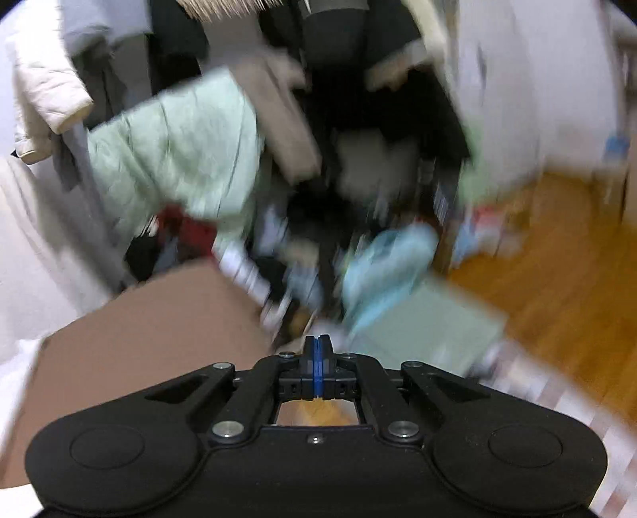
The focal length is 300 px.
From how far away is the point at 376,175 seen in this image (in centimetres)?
103.3

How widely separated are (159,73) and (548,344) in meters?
1.38

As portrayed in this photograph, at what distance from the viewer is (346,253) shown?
3.176 ft

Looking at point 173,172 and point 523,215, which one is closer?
point 173,172

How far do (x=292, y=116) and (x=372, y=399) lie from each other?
0.78 metres

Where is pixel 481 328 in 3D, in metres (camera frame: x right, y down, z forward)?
(0.475, 0.151, 0.787)

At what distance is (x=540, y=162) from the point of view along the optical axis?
1.54 meters

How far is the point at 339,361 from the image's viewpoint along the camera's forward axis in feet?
0.33

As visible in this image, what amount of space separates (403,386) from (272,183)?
89.0 centimetres

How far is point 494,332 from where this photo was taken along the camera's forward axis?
0.76 metres

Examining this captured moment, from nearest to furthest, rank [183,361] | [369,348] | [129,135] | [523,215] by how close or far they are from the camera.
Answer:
[183,361]
[129,135]
[369,348]
[523,215]

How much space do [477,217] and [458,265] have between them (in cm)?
29.9

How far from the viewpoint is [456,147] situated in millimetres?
866

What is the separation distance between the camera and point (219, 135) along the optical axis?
0.66 metres

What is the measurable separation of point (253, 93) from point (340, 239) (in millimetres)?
525

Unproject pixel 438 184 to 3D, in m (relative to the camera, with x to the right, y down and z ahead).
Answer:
(0.462, -0.373, 1.083)

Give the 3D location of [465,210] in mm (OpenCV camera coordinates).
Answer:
(625, -292, 1172)

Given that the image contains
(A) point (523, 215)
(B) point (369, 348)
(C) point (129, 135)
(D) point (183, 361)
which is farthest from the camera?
(A) point (523, 215)

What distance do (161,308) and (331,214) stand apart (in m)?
0.68

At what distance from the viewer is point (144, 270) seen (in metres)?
0.82

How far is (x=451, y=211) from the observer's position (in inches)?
43.94

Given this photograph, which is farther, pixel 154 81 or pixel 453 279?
pixel 453 279
